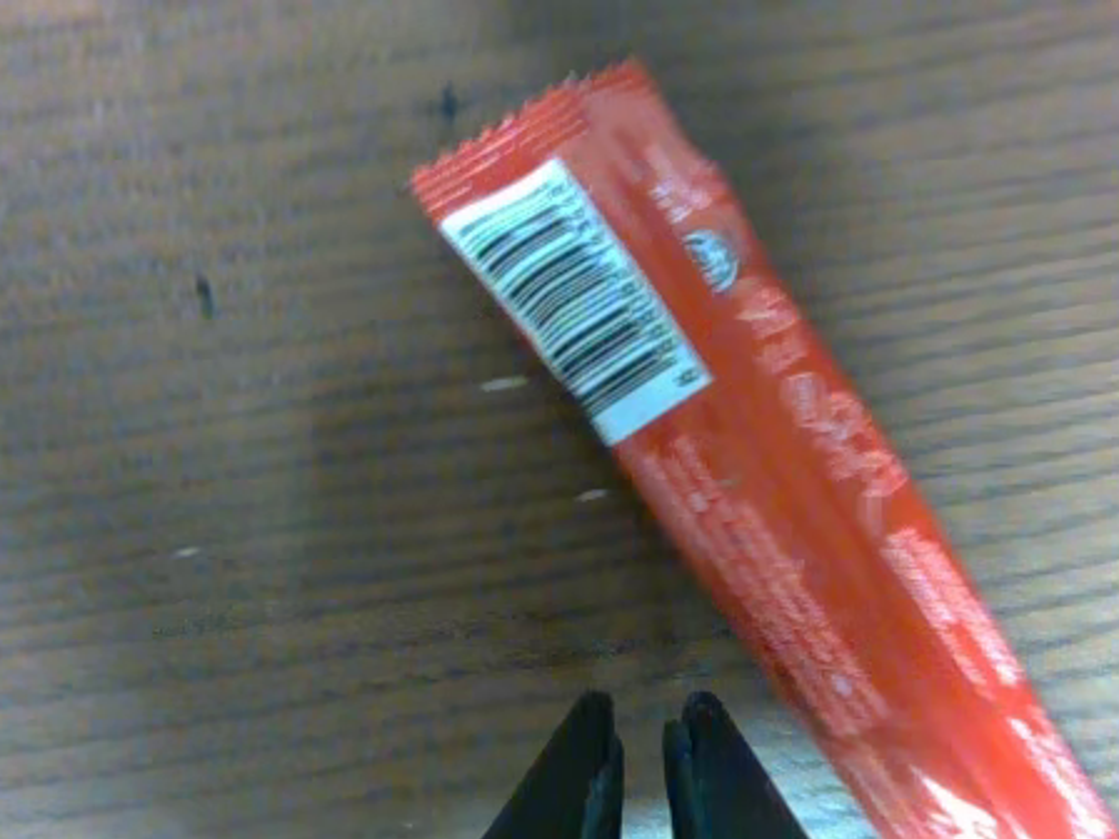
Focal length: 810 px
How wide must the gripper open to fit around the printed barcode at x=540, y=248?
approx. 0.015 meters
